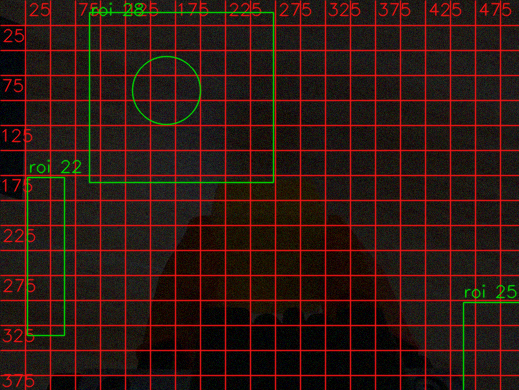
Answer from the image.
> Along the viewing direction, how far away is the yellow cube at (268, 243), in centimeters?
12.9 cm
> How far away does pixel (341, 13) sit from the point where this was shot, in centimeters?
19.4 cm
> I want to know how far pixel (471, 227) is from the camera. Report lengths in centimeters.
24.1 cm
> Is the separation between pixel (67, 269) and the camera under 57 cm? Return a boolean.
true
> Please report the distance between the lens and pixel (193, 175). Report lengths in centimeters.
22.4 cm
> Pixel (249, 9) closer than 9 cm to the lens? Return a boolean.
false
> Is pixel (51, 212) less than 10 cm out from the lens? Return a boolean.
false
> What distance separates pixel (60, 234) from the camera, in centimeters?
23.5 cm
